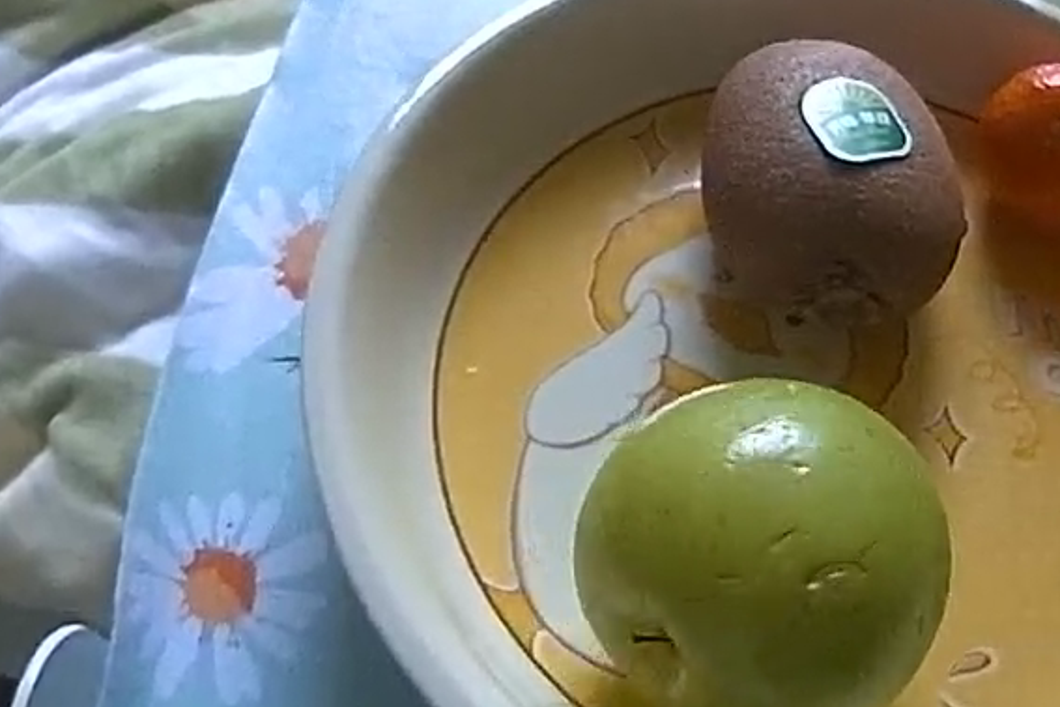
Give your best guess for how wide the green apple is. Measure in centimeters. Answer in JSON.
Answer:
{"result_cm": 5.0}
